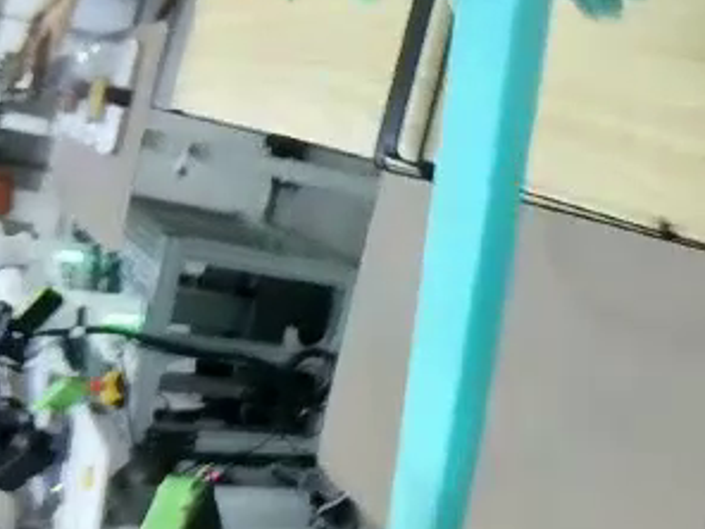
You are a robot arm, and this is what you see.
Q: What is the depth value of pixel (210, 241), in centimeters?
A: about 233.6 centimeters
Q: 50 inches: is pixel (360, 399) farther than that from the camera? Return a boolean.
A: false
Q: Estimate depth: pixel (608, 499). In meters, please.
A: about 0.692 meters
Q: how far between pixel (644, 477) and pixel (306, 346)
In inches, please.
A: about 73.2 inches
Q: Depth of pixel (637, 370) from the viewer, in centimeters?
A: about 68.2 centimeters
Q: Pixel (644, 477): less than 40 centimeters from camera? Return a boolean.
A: false
